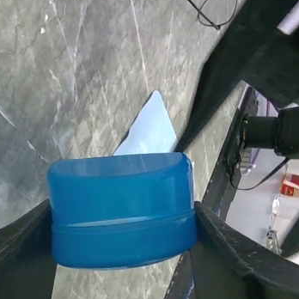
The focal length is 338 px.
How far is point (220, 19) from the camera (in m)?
0.529
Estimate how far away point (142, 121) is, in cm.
37.0
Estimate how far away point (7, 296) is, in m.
0.083
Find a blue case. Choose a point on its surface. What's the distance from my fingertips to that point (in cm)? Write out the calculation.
Where the fingertips would meet: pixel (127, 208), depth ≈ 14.9 cm
Blue case: pixel (121, 187), depth ≈ 10.1 cm
Forward = object depth − fingertip depth = 10.1 − 14.9 = -4.8 cm
Right of the fingertips ≈ 0.0 cm
Down from the fingertips ≈ -1.2 cm
Total distance = √(forward² + right² + down²) = √((-4.8)² + 0.0² + (-1.2)²) = 4.9 cm
